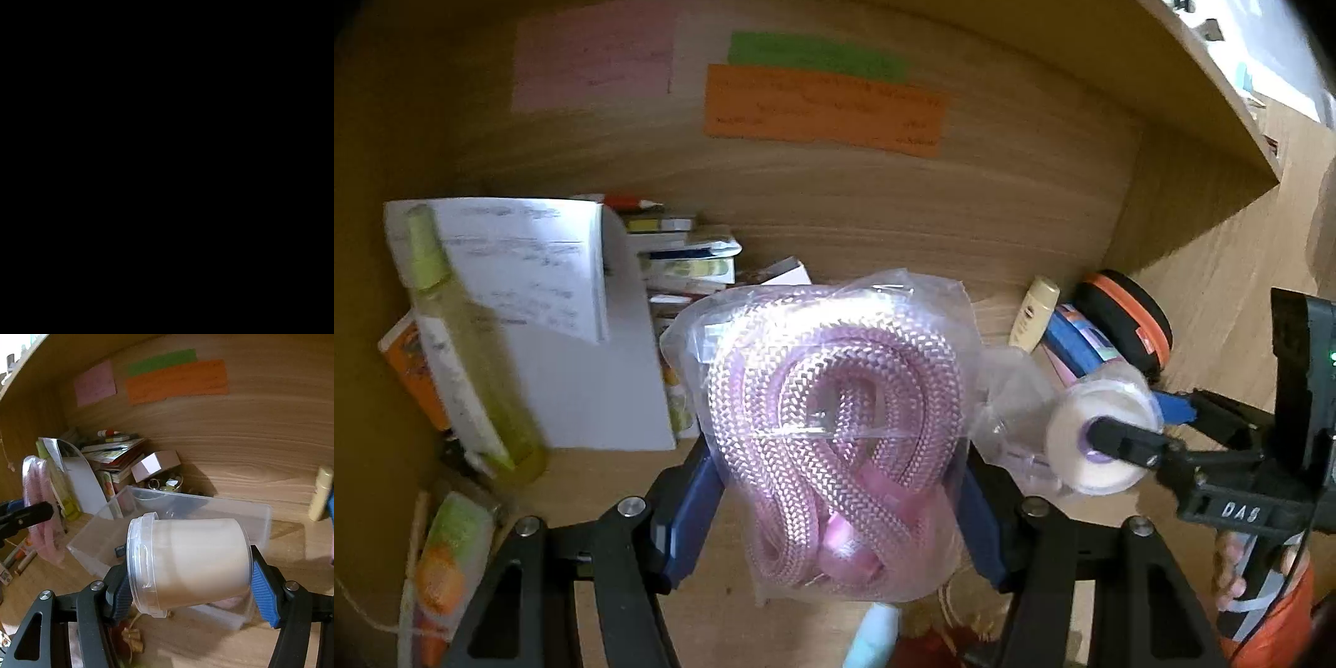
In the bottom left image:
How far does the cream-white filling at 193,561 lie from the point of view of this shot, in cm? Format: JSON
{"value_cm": 9.4}
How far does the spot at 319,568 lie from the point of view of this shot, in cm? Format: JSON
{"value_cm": 19.5}
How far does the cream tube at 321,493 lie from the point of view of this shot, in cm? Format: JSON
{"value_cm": 22.8}
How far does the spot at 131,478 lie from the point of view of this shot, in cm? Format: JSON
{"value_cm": 38.4}
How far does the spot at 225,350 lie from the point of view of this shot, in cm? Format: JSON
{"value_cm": 21.8}
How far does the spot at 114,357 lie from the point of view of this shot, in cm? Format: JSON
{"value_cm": 30.4}
